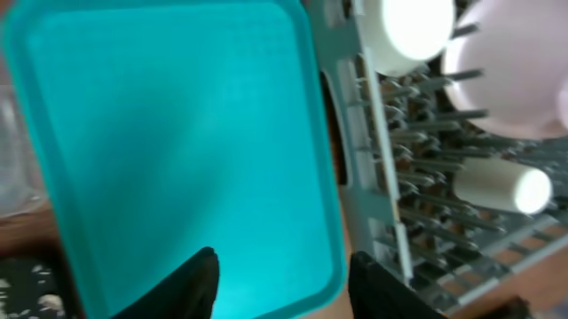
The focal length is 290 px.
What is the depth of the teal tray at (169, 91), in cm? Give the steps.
Real size: about 30.1 cm
Edge pixels: (44, 175), (326, 132)
Apparent size = sqrt((326 - 44)^2 + (175 - 132)^2) = 285 px
Distance = focal length * real size / apparent size = 290 * 30.1 / 285 = 30.6 cm
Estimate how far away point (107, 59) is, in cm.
29.1
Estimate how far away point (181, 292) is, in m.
0.064
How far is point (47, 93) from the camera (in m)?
0.278
